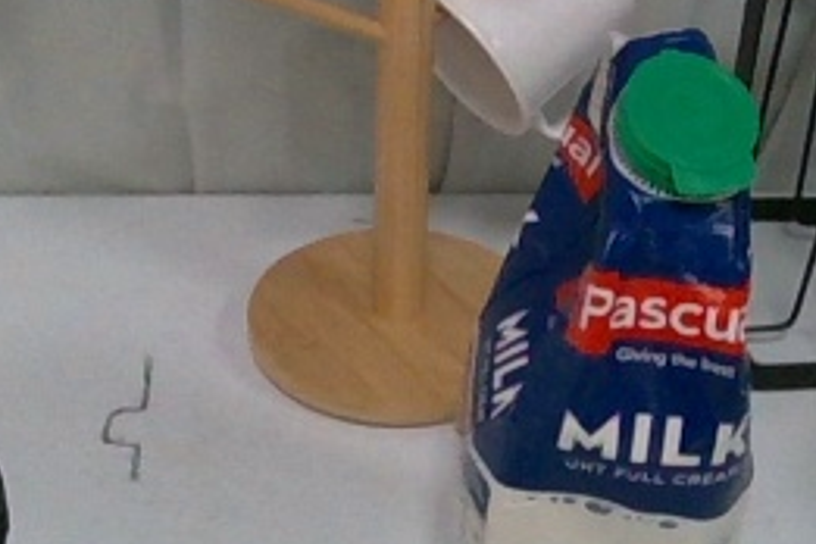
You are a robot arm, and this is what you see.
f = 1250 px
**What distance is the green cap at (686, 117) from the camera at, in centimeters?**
26.3 cm

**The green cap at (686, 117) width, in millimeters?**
30 mm

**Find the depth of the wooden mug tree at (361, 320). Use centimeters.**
52.2 cm

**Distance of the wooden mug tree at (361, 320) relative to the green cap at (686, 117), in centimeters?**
27.8 cm

